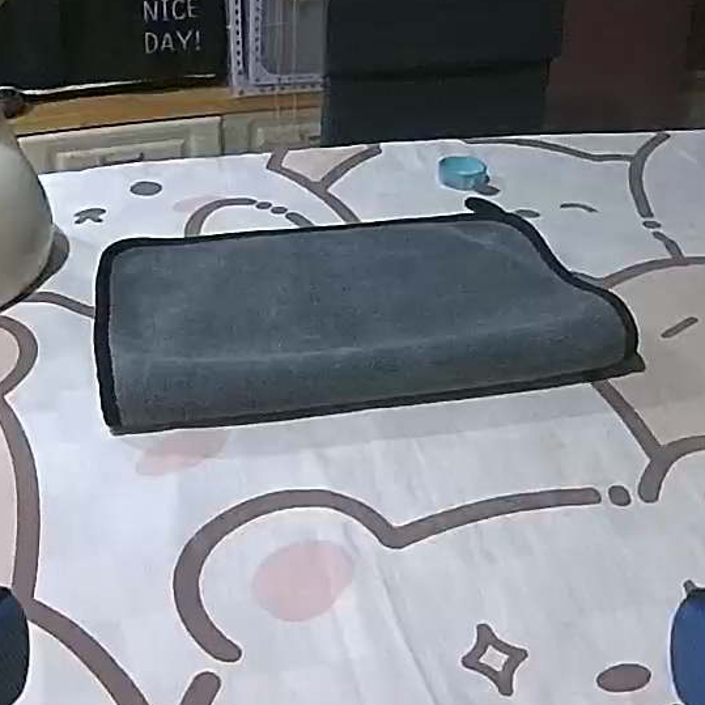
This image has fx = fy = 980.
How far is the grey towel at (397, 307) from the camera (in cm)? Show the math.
Actual size: about 30.3 cm
Edges: (95, 340), (597, 286)
Size in the image = sqrt((597 - 95)^2 + (340 - 286)^2) = 505 px
Depth = focal length * actual size / size in the image = 980 * 30.3 / 505 = 58.8 cm
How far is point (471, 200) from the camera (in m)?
0.721
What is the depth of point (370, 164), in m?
0.772
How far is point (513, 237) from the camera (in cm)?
66.0
